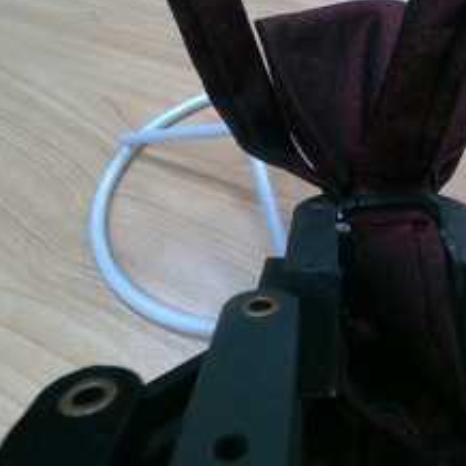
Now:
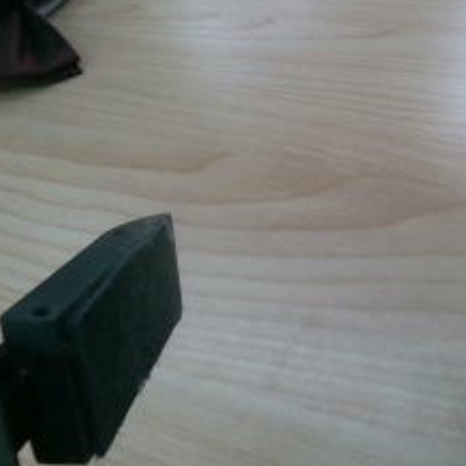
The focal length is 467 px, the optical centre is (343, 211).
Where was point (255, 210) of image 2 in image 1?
out of view
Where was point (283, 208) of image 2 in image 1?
out of view
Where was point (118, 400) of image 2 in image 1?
on the gripper
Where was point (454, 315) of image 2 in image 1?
out of view
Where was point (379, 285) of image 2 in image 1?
out of view
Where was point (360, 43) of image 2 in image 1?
out of view
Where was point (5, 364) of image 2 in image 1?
on the gripper
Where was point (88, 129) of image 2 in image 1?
out of view
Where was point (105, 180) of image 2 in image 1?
out of view
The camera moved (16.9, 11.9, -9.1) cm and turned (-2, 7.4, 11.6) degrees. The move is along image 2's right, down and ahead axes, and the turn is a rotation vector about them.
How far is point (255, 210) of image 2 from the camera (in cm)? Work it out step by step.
Match in image 1: out of view, so can't triangulate
Depth ≈ 17.3 cm
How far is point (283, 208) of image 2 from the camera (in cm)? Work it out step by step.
Match in image 1: out of view, so can't triangulate
Depth ≈ 17.3 cm
